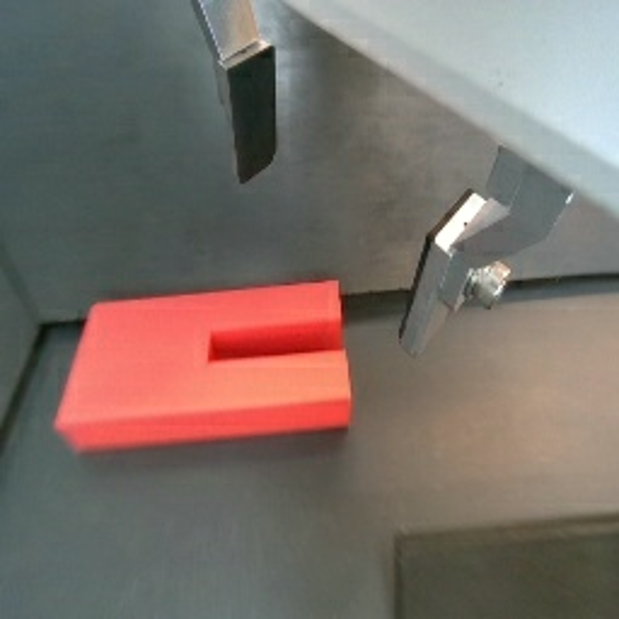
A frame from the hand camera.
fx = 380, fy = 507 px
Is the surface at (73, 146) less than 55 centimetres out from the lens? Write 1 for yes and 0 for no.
1
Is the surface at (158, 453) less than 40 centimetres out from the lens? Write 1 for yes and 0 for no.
1
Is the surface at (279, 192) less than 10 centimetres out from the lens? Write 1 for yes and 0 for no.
0
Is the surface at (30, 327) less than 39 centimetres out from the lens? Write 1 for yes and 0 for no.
1
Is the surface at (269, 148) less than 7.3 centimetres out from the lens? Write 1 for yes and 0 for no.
0
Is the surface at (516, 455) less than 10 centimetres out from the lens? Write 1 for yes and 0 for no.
0
